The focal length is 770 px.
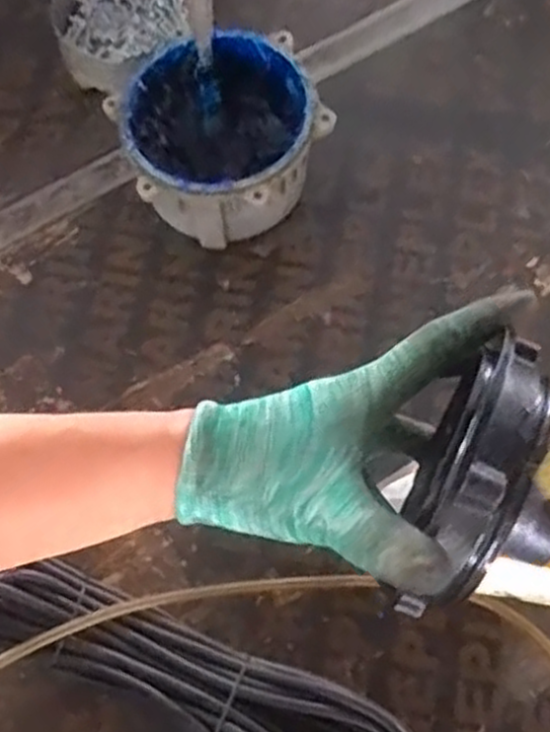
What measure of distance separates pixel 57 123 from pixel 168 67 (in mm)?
128

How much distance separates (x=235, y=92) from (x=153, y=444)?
1.372 feet

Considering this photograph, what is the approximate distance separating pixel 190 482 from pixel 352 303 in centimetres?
34.6

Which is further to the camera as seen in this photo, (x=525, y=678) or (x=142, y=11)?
(x=142, y=11)

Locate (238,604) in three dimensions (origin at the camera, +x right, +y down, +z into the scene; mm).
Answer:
(-26, 173, 539)

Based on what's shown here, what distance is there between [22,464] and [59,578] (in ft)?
0.675

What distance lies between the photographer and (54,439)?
12.85 inches

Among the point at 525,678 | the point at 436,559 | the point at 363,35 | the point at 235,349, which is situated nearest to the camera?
the point at 436,559

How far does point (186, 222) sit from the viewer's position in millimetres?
635

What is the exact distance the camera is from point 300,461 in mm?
333

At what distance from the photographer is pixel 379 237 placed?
0.680 meters

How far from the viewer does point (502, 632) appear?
0.539m

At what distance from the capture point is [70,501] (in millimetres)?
333

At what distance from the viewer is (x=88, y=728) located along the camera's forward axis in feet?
1.622

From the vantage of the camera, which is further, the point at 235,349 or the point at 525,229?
the point at 525,229

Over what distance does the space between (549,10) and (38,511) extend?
696 mm

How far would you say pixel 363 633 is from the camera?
1.749ft

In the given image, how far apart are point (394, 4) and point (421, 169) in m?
0.180

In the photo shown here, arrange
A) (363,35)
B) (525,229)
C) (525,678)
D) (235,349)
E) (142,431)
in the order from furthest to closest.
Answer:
(363,35) > (525,229) > (235,349) > (525,678) > (142,431)

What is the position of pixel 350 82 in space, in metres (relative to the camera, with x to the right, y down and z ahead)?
(0.066, -0.250, 0.739)

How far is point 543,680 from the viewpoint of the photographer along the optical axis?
1.733 feet

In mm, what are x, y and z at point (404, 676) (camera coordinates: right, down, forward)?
(90, 215, 514)

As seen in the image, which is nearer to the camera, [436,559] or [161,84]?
[436,559]
